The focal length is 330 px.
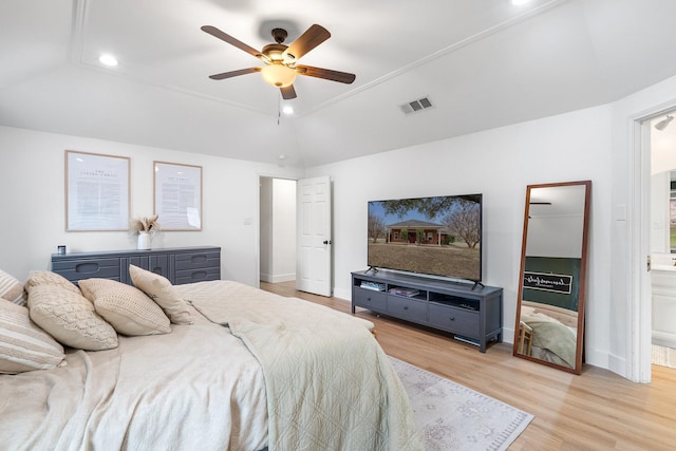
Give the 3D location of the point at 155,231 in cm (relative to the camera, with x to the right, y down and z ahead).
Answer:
(-245, 9, 441)

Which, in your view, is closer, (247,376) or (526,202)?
(247,376)

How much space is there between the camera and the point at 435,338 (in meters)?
3.51

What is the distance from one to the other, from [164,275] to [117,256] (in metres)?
0.58

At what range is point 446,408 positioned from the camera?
219 cm

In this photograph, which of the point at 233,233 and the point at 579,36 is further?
the point at 233,233

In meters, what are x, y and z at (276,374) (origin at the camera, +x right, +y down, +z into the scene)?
(-0.24, 0.59, 1.29)

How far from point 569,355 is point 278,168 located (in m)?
4.68

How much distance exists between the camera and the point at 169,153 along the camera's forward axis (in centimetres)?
462

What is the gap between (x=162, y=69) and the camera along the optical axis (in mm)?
3191

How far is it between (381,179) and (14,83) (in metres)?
4.11

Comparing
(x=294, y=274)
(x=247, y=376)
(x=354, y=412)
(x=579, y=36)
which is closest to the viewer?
(x=247, y=376)

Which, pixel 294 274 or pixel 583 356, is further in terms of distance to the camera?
pixel 294 274

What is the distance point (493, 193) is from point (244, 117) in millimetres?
3260

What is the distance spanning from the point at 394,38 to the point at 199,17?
4.95 feet

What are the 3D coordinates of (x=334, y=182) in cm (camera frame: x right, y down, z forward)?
(-6, -72, 545)

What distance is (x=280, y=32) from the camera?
2529 millimetres

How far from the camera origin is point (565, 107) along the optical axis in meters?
2.98

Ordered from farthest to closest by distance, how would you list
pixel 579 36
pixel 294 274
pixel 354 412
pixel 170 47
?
pixel 294 274
pixel 170 47
pixel 579 36
pixel 354 412

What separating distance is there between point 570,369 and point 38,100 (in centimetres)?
565

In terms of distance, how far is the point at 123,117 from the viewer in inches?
153

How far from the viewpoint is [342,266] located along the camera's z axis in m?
5.29

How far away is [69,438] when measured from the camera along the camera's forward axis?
0.92 metres
